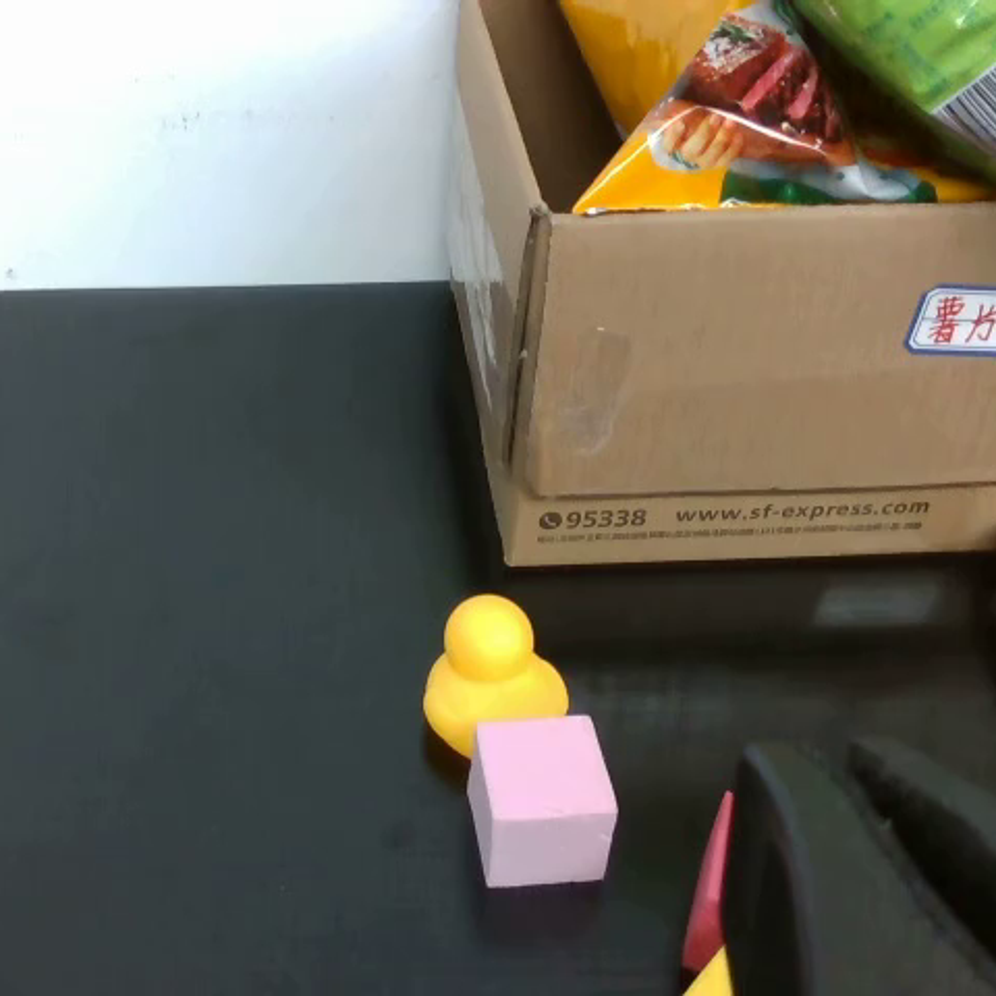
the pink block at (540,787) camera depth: 14 inches
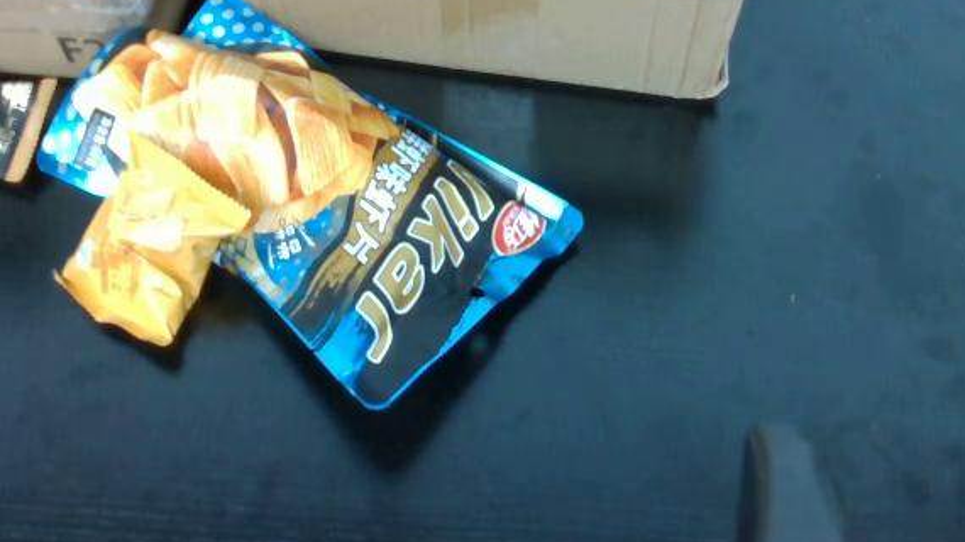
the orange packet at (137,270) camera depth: 18 inches
